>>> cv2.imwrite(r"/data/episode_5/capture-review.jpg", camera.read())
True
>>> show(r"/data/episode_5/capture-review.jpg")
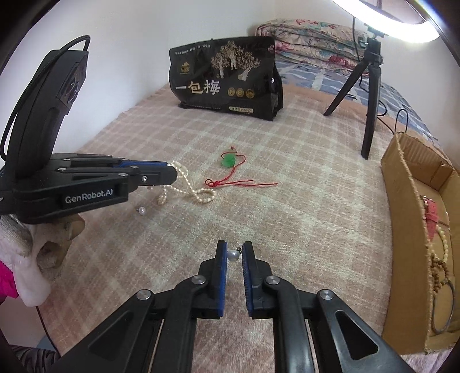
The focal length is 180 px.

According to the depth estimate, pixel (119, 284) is 13.7 cm from the camera.
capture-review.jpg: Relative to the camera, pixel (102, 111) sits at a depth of 35.3 cm.
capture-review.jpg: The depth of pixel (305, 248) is 14.2 cm.
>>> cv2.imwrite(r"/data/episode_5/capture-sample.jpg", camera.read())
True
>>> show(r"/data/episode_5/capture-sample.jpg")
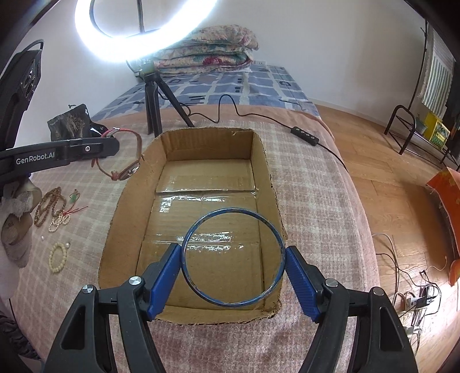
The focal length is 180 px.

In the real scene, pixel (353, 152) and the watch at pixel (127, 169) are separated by 117.3 cm, point to point.
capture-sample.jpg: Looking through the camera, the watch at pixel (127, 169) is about 17.4 cm away.
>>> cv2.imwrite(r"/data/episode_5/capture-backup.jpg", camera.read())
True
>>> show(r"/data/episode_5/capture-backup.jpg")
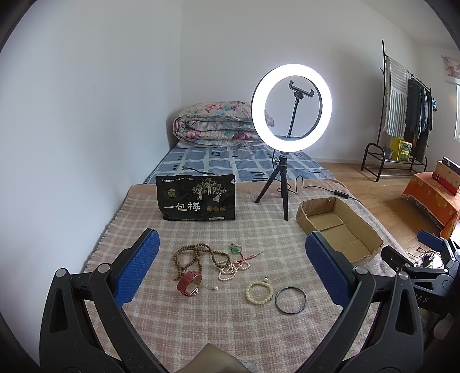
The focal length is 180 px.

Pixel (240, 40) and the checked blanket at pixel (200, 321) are 195.2 cm apart.
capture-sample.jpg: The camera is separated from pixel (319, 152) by 33.3 cm.
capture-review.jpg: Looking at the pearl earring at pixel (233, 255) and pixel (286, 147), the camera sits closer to the pearl earring at pixel (233, 255).
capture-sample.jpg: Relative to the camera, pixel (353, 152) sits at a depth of 89.7 cm.
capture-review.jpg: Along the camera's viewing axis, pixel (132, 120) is 35.7 cm out.
